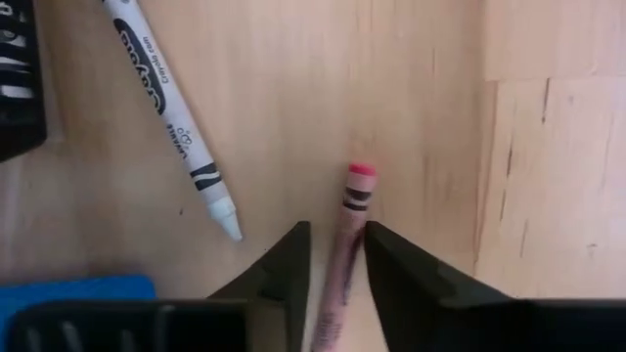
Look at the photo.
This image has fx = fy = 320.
In image coordinates where x increases rightward, what sign, negative or positive, does the horizontal displacement from the pink-tipped crayon at x=362, y=176 to the grey-white crayon at x=129, y=20 have?
negative
Would shifting the gripper to the right, as the camera sees it, shrink its sideways misalignment with the grey-white crayon at x=129, y=20?
no
